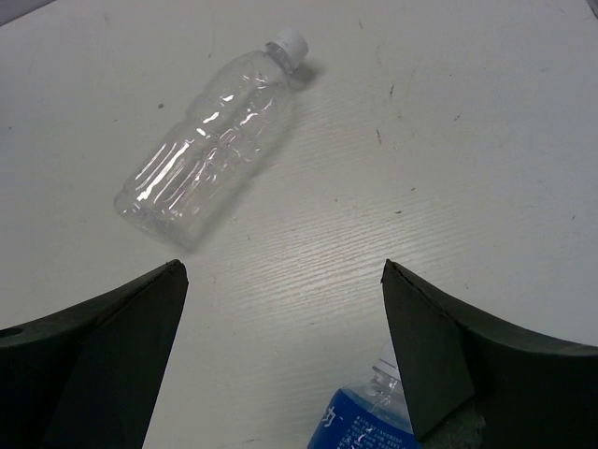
<question>is the spot at pixel (x=289, y=138) nearer to camera compared to the spot at pixel (x=118, y=30)
Return a boolean.</question>
<answer>true</answer>
<question>Could you estimate how far the spot at pixel (x=142, y=46) is from the camera (metres)?</question>
<answer>0.409</answer>
<question>How far is the spot at pixel (x=491, y=225) from me, looking through this camera (metres)?</question>
<answer>0.270</answer>
<question>Please report the distance between the lens and the spot at pixel (x=244, y=32). (in metres)</question>
<answer>0.376</answer>
<question>What depth does the camera see the spot at pixel (x=39, y=116) at (metres)?</question>
<answer>0.426</answer>
